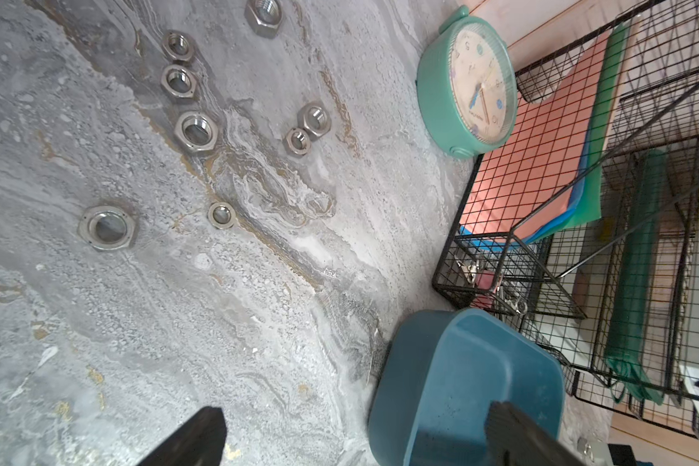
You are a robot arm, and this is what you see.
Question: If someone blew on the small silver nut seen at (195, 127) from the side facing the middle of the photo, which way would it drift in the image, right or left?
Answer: left

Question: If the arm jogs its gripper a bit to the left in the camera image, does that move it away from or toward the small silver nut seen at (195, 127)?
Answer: toward

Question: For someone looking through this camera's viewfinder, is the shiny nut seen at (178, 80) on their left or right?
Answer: left

